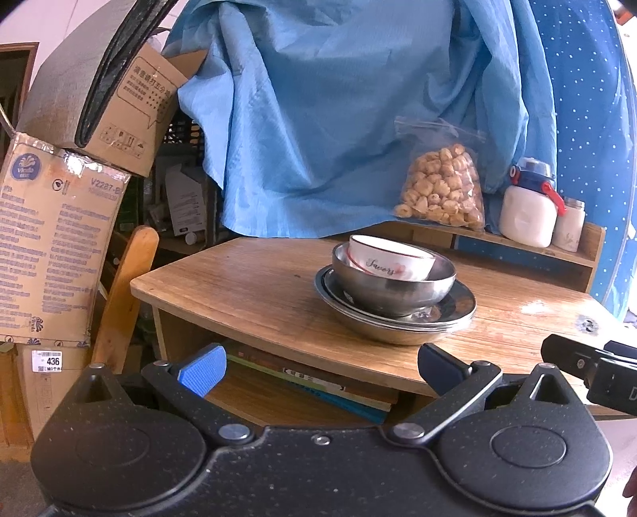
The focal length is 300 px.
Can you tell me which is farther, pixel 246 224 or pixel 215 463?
pixel 246 224

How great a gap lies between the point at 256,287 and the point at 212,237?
0.207m

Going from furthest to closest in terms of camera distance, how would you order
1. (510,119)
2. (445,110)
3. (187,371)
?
(445,110) → (510,119) → (187,371)

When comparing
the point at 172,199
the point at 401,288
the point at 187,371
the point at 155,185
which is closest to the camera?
the point at 187,371

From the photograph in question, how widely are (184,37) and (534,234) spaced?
78.2cm

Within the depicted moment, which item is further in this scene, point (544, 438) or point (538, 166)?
point (538, 166)

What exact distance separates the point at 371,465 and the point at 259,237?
0.502m

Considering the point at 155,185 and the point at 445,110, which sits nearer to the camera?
the point at 445,110

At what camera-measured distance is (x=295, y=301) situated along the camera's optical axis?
0.308 m

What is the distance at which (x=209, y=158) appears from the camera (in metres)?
0.390

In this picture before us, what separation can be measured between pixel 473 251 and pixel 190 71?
68.6 cm

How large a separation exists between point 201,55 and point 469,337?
1.989ft

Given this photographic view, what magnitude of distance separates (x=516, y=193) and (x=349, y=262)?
373 millimetres

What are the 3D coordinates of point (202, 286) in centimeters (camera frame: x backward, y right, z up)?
(-31.2, -13.2, -1.4)

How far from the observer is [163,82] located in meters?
0.351

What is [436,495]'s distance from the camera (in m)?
0.040

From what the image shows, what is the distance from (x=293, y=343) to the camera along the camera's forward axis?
23.8 cm

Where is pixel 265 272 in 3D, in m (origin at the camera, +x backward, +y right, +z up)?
(-0.374, -0.071, 0.003)

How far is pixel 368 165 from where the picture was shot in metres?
0.575

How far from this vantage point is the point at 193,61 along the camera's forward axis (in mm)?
409

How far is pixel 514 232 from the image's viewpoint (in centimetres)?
43.9

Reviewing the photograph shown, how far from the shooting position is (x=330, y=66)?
1.407 ft

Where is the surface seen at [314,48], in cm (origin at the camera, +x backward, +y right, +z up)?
(-41.6, -1.2, 40.0)
